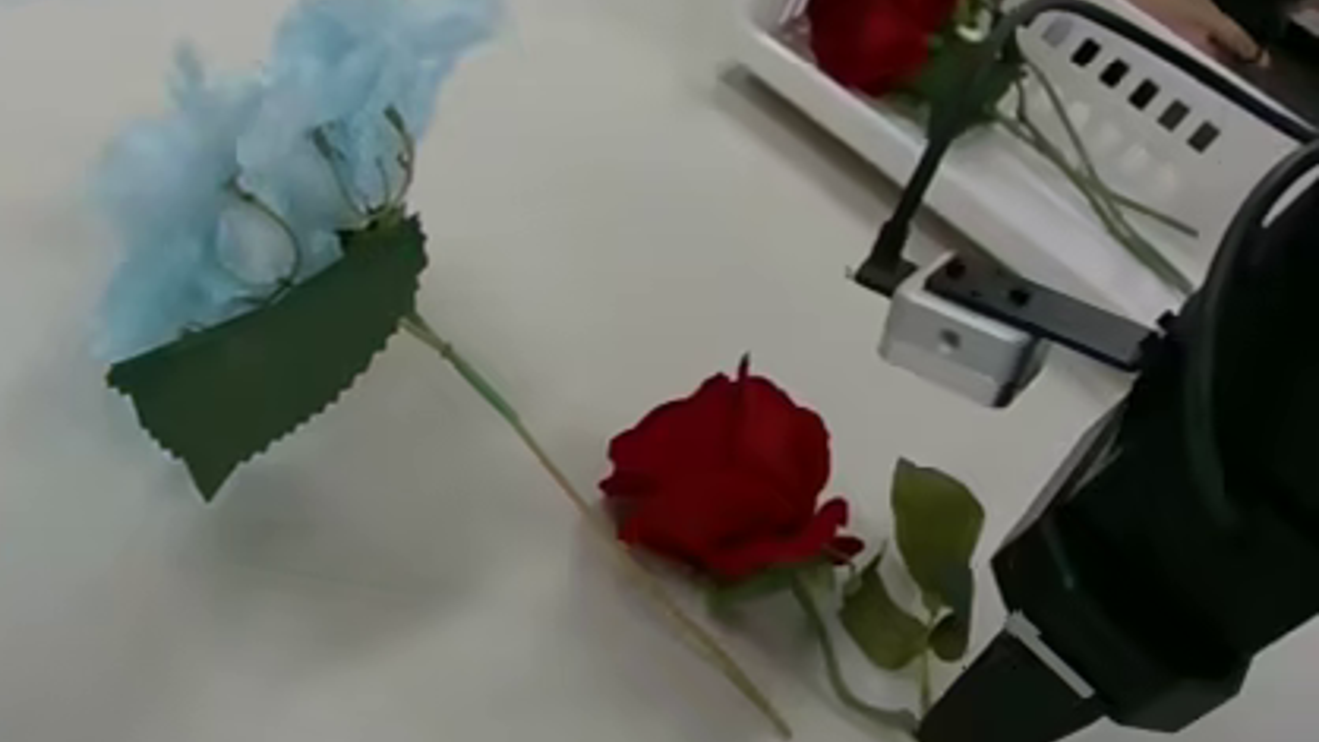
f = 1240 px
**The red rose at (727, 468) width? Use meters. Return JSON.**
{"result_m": 0.083}

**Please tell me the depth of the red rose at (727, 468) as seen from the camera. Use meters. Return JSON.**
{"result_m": 0.413}

